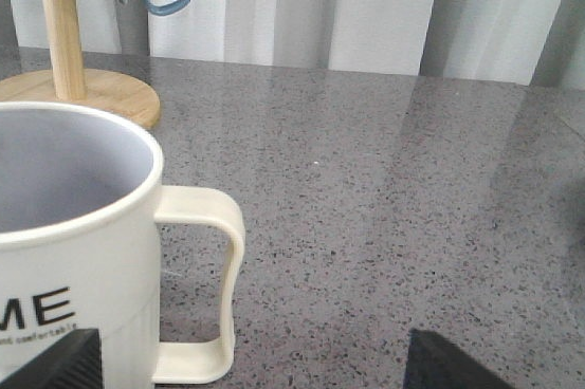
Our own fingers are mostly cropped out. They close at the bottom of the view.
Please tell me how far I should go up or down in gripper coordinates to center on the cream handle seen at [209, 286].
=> Move the gripper 3.8 cm down.
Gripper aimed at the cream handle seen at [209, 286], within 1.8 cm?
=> No.
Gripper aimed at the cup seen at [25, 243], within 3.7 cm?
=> No.
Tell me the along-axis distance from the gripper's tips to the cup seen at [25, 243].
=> 1.3 cm along the approach axis.
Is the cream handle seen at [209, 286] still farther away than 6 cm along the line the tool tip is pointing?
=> Yes.
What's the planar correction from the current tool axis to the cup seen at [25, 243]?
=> Move 5.4 cm left and 2.9 cm up.
